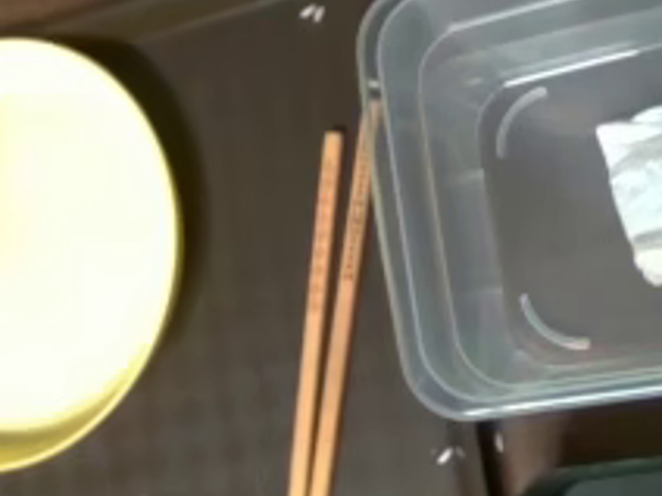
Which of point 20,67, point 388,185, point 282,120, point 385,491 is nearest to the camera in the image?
point 388,185

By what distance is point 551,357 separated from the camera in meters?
0.373

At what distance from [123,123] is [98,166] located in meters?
0.023

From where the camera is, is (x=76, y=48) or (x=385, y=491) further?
(x=76, y=48)

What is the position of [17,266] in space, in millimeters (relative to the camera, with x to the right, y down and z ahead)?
(-138, 8, 470)

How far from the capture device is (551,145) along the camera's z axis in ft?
1.246

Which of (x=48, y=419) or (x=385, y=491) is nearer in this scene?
(x=385, y=491)

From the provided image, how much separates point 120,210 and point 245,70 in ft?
0.268

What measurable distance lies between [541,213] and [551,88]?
48mm

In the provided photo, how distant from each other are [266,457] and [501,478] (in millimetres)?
96

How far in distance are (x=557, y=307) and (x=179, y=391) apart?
0.533 feet

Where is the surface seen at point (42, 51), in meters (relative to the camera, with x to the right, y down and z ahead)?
(-0.125, -0.087, 0.456)

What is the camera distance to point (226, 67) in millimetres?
440

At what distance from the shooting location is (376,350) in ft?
1.318

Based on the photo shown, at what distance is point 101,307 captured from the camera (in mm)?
450

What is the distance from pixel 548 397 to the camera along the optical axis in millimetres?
365

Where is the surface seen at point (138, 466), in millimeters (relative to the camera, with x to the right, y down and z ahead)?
(-78, 91, 438)

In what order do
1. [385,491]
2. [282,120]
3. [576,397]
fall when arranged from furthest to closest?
[282,120] → [385,491] → [576,397]

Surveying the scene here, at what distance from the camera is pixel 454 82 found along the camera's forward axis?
37.7cm

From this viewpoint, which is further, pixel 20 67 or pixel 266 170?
pixel 20 67

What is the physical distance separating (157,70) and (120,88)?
22 millimetres

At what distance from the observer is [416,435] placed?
0.392 metres

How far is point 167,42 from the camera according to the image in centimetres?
45.3
